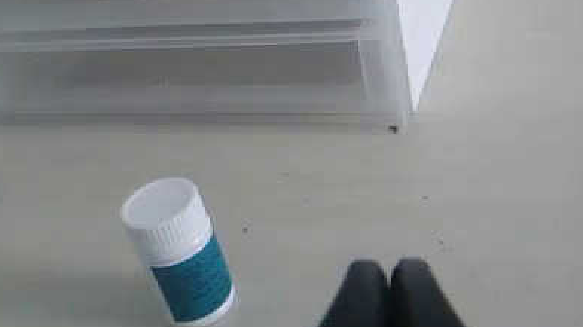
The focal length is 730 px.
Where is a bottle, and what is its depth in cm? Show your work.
Location: (177, 254)
Endpoints: (148, 183), (216, 318)
Span in pixels = √((216 - 148)² + (318 - 183)²) = 151 px
Actual span ≈ 7.7 cm
Depth = focal length × actual span / span in pixels = 730 × 7.7 / 151 = 37.2 cm
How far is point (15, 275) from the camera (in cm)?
42.6
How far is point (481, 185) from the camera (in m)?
0.430
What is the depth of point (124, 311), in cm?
38.7
